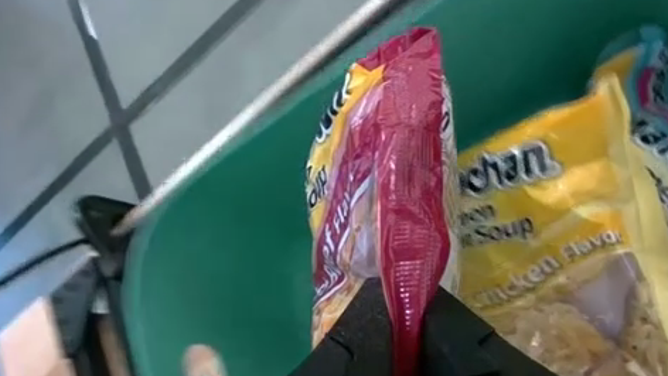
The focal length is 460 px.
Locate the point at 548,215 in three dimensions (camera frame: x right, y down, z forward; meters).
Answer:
(0.082, 0.011, 0.172)

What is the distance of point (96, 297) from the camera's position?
0.364 meters

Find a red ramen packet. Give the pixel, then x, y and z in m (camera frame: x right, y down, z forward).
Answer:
(385, 198), at (0.010, 0.002, 0.092)

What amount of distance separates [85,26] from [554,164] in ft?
7.446

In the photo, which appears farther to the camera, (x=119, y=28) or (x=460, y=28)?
(x=119, y=28)

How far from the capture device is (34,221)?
6.188 ft

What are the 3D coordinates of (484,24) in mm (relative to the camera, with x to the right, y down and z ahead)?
(61, -66, 187)

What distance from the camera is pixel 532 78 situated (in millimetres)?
215

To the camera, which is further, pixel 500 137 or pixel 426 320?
pixel 500 137

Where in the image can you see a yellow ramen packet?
(571, 252)

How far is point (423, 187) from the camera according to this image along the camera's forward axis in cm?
9.2

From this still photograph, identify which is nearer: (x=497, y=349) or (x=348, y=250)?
(x=497, y=349)

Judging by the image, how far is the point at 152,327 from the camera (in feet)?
0.688

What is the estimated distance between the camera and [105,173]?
5.710 feet

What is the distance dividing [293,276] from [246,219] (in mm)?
62

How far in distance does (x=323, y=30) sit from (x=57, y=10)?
1460mm

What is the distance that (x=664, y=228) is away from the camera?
0.155 metres

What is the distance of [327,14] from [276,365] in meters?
1.327

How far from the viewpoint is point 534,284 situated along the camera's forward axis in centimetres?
17.9
